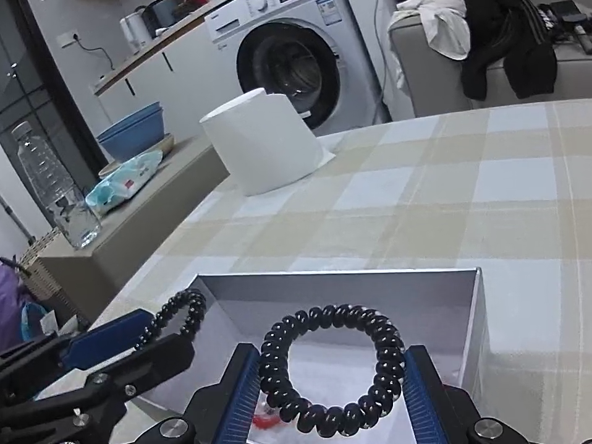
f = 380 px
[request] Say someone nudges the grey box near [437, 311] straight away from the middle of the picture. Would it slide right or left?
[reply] right
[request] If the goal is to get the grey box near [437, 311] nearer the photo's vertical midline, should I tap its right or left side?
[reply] right
